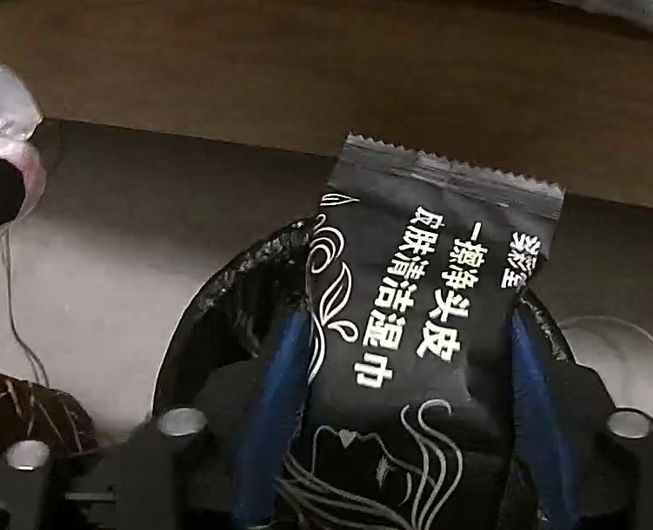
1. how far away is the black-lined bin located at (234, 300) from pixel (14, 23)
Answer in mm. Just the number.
244
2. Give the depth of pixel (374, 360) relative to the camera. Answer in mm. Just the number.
106
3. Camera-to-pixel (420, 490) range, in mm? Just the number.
101
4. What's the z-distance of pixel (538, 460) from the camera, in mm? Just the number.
81
